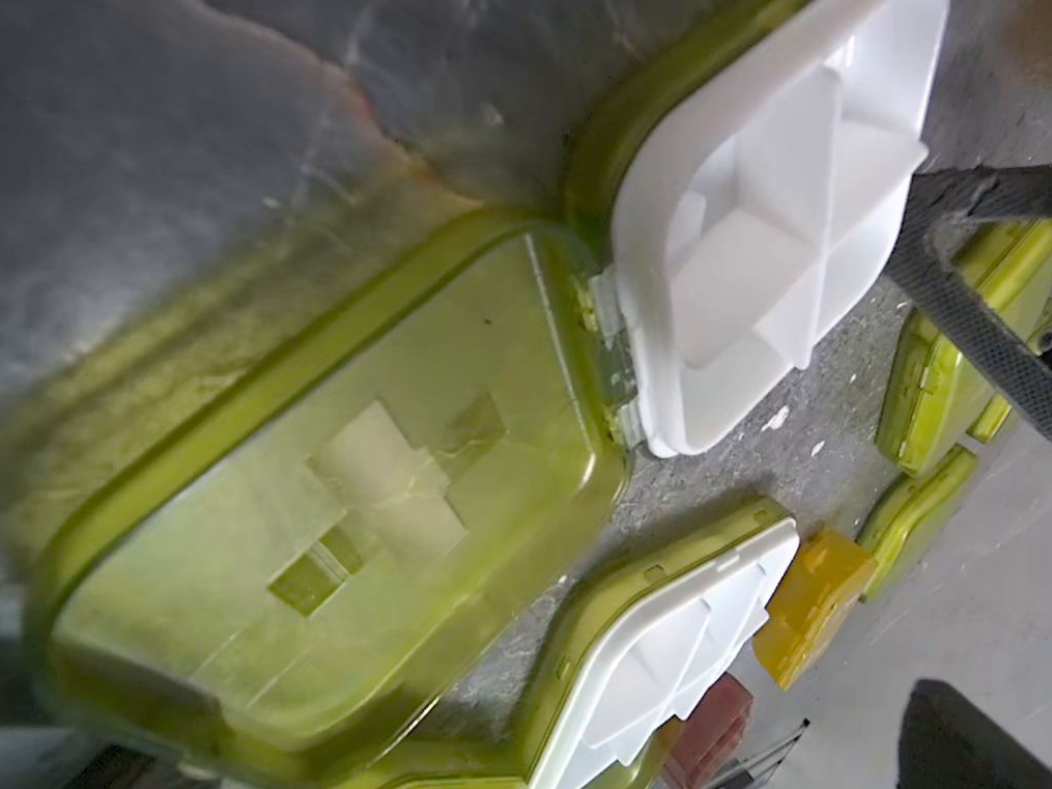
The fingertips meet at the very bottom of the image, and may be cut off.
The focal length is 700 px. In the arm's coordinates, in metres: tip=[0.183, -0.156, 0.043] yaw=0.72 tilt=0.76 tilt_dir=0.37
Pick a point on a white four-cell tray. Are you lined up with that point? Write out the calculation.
White four-cell tray: at (772, 219)
Where the gripper would land if lowered straight down: (442, 588)
Gap right in the picture ~ 0.060 m
Gap up in the picture ~ 0.044 m
Picture right, in the arm's axes = (cos(yaw), sin(yaw)) = (cos(0.72), sin(0.72)) = (0.752, 0.659)
Picture up, in the arm's axes = (-sin(yaw), cos(yaw)) = (-0.659, 0.752)
Move = gap right * picture right + gap up * picture up = 0.060 * (0.752, 0.659) + 0.044 * (-0.659, 0.752) = (0.016, 0.073) m
Target = tip + move = (0.183, -0.156) + (0.016, 0.073) = (0.199, -0.083) m
Distance to move = sqrt(0.016**2 + 0.073**2) = 0.075 m
Lined up (within 0.02 m)? 0.075 >= 0.02, so no
